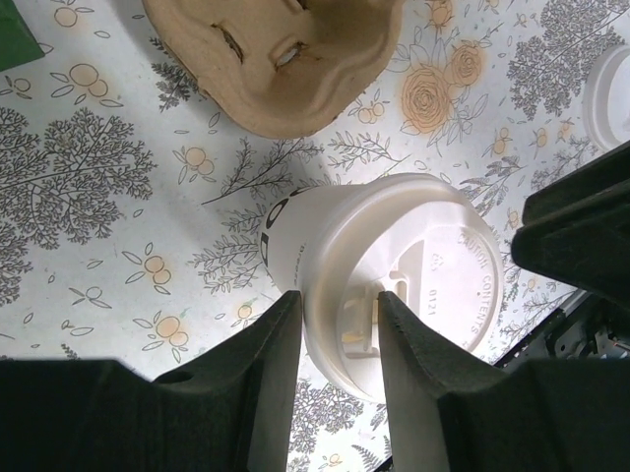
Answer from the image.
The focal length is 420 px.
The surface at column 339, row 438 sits 12 inches from the camera.
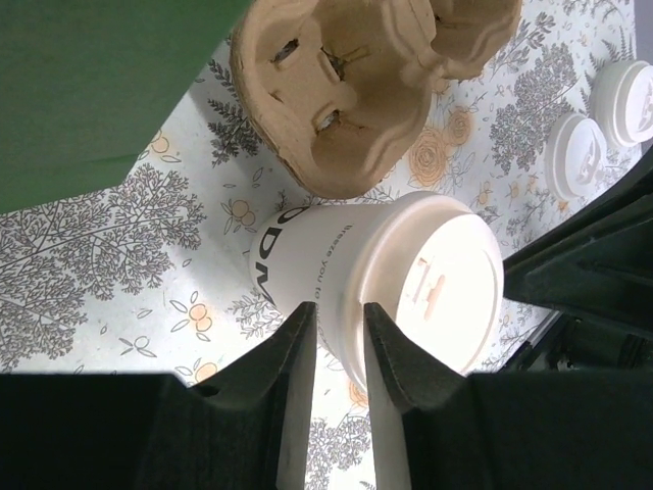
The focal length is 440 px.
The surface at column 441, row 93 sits 13 inches from the camera.
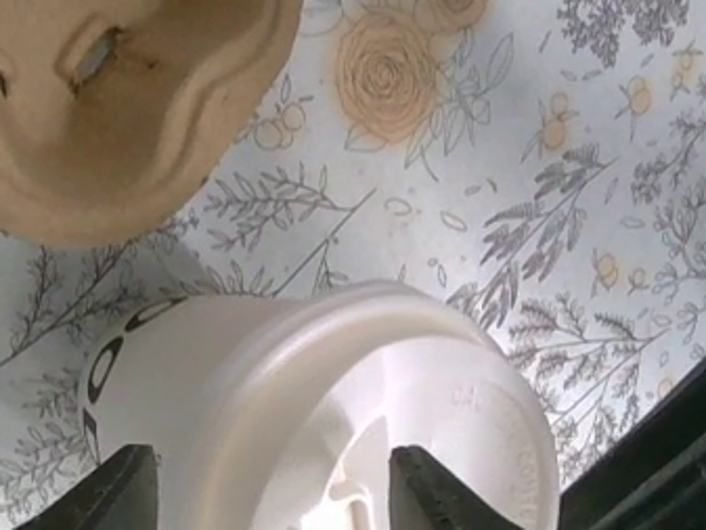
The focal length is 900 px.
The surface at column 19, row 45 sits 9 inches from the camera.
